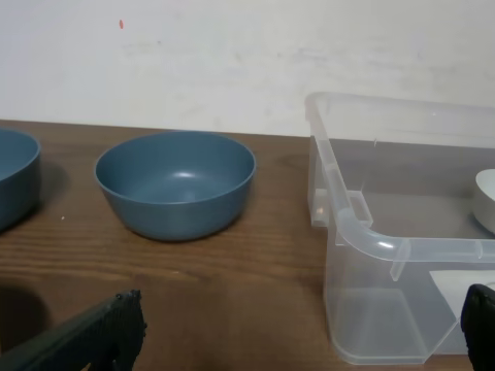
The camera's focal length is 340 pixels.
How far left or right of the fingertips is the container located at 370,237, in centimetres? No need to be exact. Count right as positive.
Answer:
4
What is the forward (approach-axis) distance from the jaw tips to the container located at 370,237, in centimetres? No need to be exact.
Answer:
8
